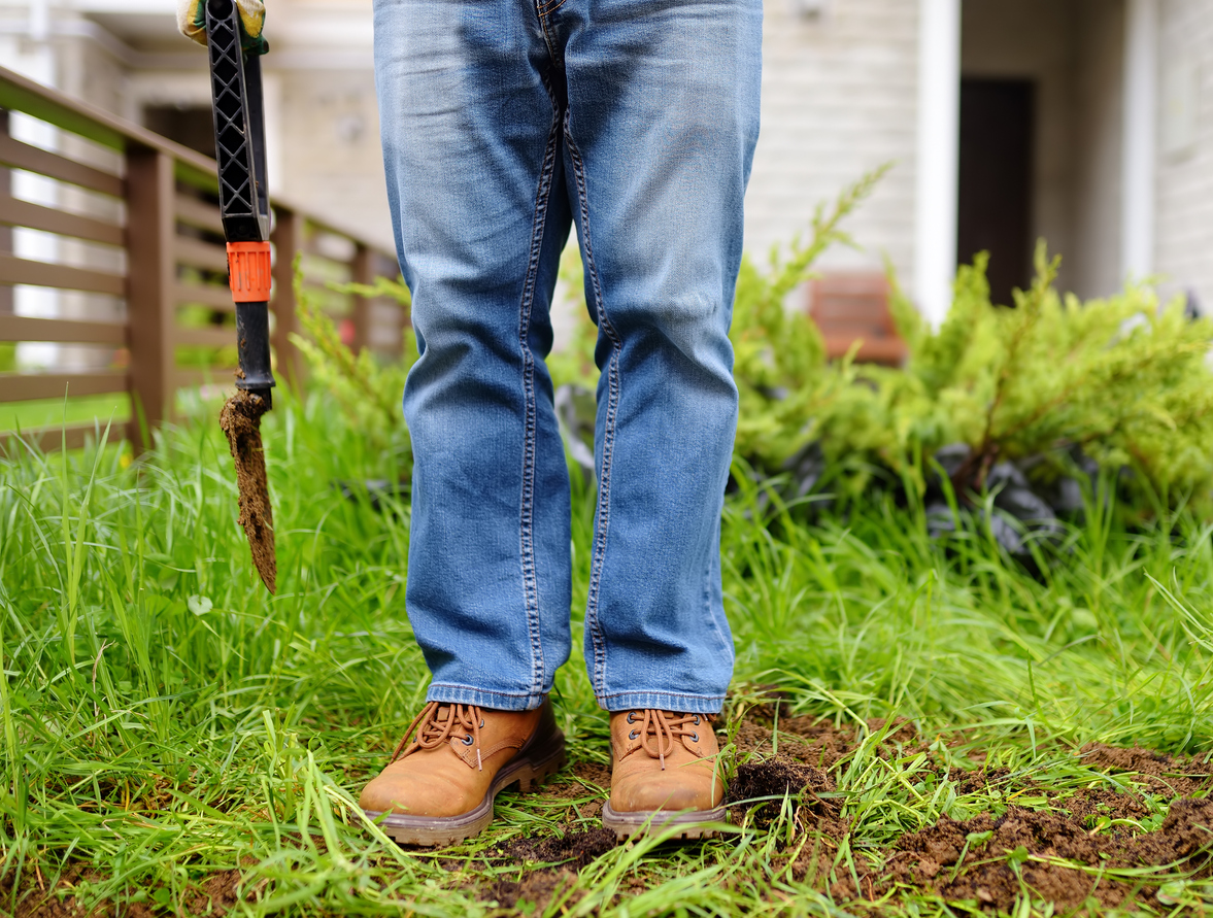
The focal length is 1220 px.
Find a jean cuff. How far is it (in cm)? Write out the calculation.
Location: (662, 703)
Endpoints: (598, 700), (723, 704)
Apparent span = sqrt((723 - 598)^2 + (704 - 700)^2) = 125 px
Real span ≈ 17.4 cm
Depth = focal length * real span / apparent span = 1220 * 17.4 / 125 = 169.8 cm
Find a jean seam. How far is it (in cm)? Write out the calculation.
Location: (533, 421)
Endpoints: (533, 692), (557, 110)
Apparent span = sqrt((557 - 533)^2 + (692 - 110)^2) = 582 px
Real span ≈ 85.1 cm
Depth = focal length * real span / apparent span = 1220 * 85.1 / 582 = 178.4 cm
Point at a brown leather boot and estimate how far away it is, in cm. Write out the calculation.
Location: (460, 769)
Endpoints: (368, 815), (554, 720)
Apparent span = sqrt((554 - 368)^2 + (815 - 720)^2) = 209 px
Real span ≈ 28.6 cm
Depth = focal length * real span / apparent span = 1220 * 28.6 / 209 = 166.9 cm
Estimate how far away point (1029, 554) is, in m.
2.508
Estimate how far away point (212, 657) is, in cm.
191.6
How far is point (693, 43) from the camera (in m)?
1.635
